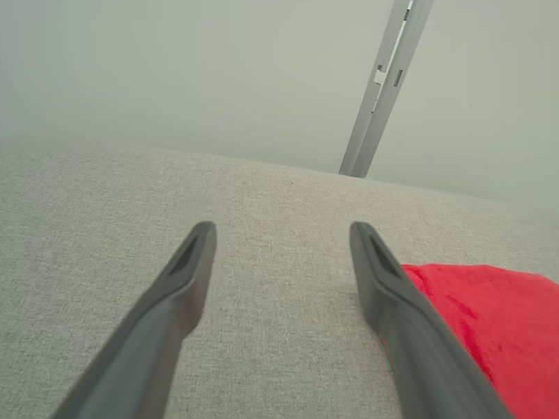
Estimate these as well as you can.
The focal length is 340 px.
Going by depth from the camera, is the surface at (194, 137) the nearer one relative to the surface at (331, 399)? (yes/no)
No.
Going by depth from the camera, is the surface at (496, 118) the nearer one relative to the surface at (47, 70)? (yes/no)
No.
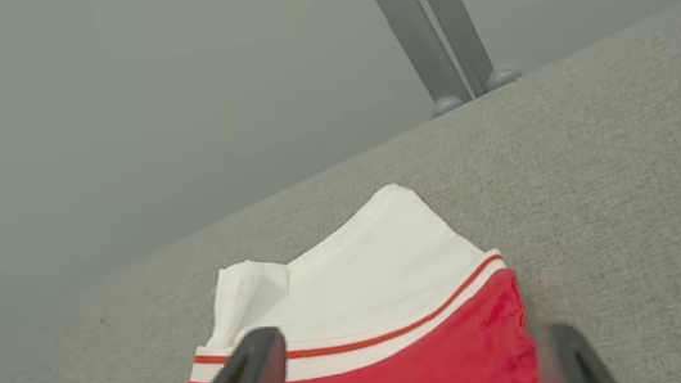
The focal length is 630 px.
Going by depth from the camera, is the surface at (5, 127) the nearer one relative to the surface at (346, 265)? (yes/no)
No.
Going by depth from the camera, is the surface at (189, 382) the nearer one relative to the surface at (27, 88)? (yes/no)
Yes.
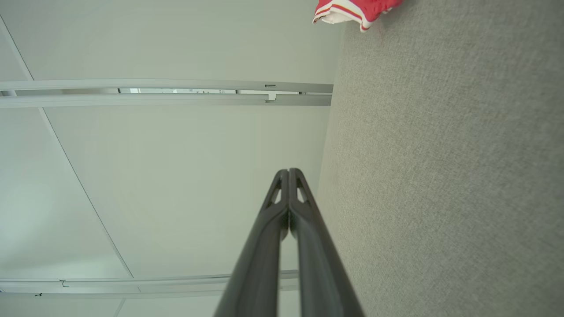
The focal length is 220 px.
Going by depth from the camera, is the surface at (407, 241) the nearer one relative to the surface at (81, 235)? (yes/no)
Yes.
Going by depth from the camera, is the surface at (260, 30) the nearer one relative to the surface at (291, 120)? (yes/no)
Yes.
